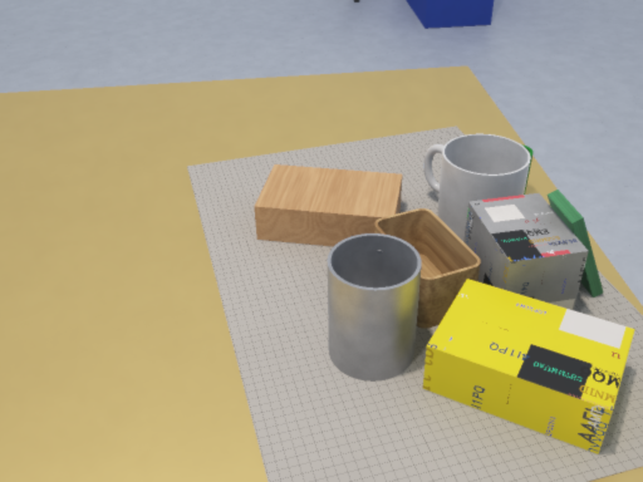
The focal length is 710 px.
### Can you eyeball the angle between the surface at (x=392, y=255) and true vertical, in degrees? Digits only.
0

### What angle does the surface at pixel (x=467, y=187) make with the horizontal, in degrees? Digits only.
89

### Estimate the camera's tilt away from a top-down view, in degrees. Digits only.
54

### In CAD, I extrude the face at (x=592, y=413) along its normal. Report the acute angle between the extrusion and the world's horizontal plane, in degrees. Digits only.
0

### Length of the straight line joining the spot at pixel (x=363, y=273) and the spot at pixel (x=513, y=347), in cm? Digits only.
14.7

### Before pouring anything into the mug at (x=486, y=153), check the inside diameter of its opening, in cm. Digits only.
8.9

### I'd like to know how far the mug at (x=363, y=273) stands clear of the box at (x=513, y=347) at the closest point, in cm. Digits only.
2.1

